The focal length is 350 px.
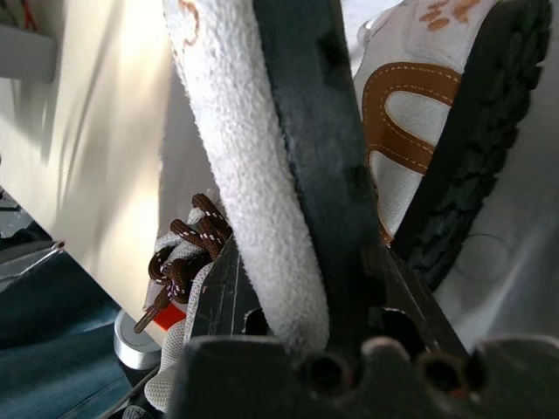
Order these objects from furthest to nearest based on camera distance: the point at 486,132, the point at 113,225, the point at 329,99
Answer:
the point at 113,225 → the point at 486,132 → the point at 329,99

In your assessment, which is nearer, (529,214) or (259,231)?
(259,231)

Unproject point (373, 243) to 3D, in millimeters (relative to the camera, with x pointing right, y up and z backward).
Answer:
(18, -6, -63)

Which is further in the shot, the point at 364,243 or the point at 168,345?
the point at 168,345

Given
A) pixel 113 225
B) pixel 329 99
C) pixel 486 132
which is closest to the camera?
pixel 329 99

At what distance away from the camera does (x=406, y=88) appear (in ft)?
0.358

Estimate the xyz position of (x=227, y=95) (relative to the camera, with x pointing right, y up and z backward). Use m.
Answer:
(-0.008, 0.019, -0.058)

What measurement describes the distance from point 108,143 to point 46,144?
10.0cm

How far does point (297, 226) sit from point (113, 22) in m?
0.285

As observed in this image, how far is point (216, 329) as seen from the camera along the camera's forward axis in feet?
0.208

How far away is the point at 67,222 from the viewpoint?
1.136 ft

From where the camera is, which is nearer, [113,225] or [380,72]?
[380,72]

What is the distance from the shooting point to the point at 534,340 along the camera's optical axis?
0.057 m

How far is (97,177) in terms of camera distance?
308 mm

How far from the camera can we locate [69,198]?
0.337 m

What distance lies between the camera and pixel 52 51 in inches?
12.19

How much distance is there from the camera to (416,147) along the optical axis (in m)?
0.109

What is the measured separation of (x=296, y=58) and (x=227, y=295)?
1.80 inches

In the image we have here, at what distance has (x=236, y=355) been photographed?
0.054m

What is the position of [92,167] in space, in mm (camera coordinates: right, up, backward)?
(-165, 38, -311)

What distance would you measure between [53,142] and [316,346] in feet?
1.197

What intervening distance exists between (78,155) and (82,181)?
24 millimetres

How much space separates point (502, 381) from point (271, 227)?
4.4 cm
